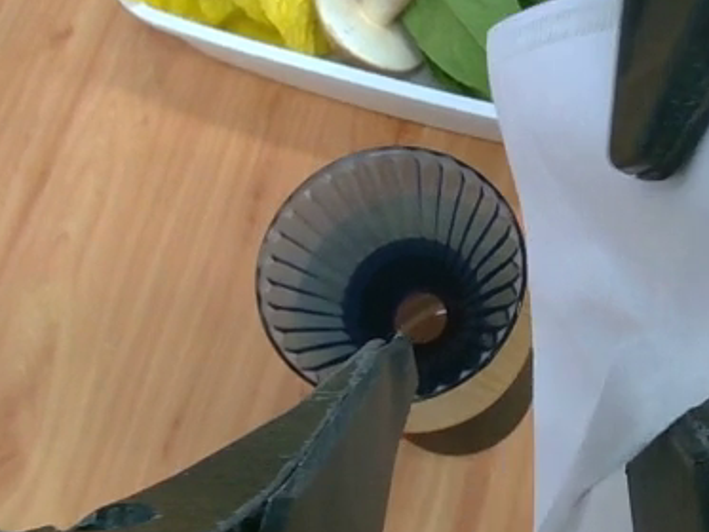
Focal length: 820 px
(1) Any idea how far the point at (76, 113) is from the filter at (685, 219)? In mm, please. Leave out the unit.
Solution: 537
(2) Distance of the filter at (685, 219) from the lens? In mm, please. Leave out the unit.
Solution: 107
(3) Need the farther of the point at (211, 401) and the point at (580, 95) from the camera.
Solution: point at (211, 401)
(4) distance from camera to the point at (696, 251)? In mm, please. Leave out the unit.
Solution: 107
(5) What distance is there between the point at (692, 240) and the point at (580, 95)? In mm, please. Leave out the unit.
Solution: 30
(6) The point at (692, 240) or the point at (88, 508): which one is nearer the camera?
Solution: point at (692, 240)
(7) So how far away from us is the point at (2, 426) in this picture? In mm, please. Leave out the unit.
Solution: 530
